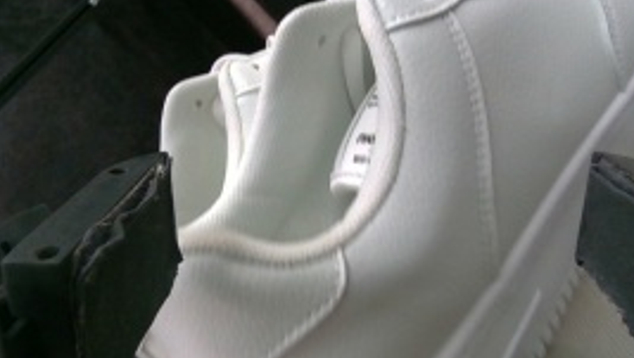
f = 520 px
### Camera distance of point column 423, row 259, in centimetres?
~12.8 cm

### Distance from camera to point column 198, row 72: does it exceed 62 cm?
Yes

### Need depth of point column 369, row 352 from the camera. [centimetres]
~12.9 cm

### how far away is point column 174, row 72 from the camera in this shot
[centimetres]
~136.8 cm

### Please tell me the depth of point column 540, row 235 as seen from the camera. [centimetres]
~14.6 cm

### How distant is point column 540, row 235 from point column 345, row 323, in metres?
~0.063 m

